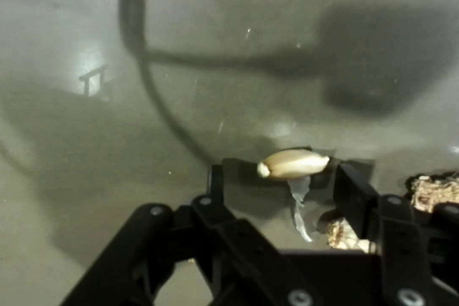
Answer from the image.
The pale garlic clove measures 0.016 m across.
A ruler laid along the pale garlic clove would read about 0.038 m.
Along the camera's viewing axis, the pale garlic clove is 0.163 m out.
